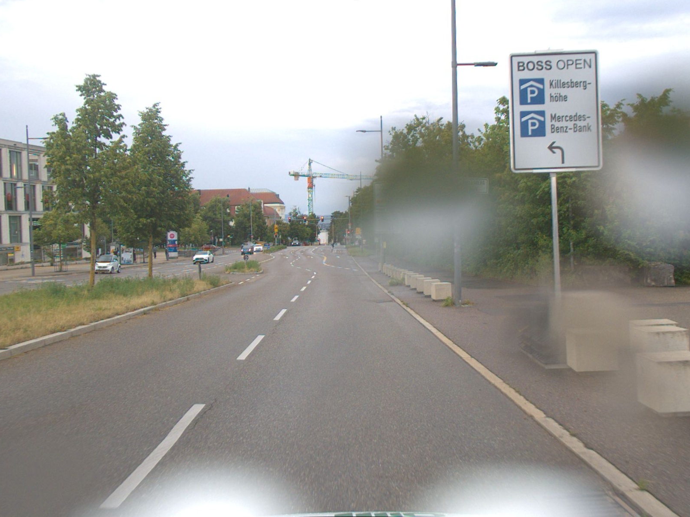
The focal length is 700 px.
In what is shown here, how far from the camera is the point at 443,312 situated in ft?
56.1

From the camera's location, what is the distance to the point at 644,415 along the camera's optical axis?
6401mm

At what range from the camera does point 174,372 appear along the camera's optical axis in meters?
9.05

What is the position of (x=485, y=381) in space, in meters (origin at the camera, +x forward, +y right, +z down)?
(8.48, 1.72, 1.43)

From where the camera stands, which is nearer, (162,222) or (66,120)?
(66,120)

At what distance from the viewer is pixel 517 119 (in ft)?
31.9

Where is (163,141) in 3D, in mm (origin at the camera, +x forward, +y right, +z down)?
(28845, -7500, -4600)

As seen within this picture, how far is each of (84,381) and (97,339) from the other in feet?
13.7

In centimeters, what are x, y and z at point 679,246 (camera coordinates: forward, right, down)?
(2251, 1088, -39)

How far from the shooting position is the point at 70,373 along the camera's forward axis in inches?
356

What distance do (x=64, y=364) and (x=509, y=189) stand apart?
21654 mm

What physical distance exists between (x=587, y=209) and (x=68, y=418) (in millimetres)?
20239

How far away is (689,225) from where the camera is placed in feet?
75.5

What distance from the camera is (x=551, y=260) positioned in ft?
78.2

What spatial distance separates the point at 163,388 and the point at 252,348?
3.34 metres

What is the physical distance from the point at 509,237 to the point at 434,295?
8.97 m

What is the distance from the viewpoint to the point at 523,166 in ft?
31.8

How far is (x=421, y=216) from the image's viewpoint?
46.3 metres

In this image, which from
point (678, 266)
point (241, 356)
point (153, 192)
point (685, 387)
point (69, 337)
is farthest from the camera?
point (153, 192)

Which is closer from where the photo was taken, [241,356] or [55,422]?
[55,422]

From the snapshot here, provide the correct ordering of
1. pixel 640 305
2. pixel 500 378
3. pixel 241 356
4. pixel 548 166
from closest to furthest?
pixel 500 378, pixel 548 166, pixel 241 356, pixel 640 305

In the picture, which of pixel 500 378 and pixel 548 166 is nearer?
pixel 500 378

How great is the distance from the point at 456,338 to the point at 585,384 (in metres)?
4.32
